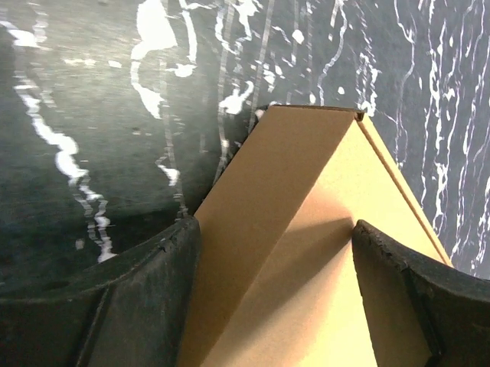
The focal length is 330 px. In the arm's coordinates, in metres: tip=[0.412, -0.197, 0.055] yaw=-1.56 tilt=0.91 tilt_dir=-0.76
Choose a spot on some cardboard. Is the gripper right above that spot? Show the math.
Cardboard: at (311, 179)
Where the gripper would land: (275, 225)
Gap right in the image ≈ 0.002 m
Gap up in the image ≈ 0.026 m
Image right, in the arm's axes = (cos(yaw), sin(yaw)) = (cos(-1.56), sin(-1.56)) = (0.011, -1.000)
Image up, in the arm's axes = (-sin(yaw), cos(yaw)) = (1.000, 0.011)
Move = gap right × image right + gap up × image up = 0.002 × (0.011, -1.000) + 0.026 × (1.000, 0.011) = (0.026, -0.002) m
Goal = tip + move = (0.412, -0.197) + (0.026, -0.002) = (0.438, -0.199) m
Length of the move = √(0.026² + (-0.002)²) = 0.026 m
Lined up (within 0.02 m)? 0.026 ≥ 0.02, so no
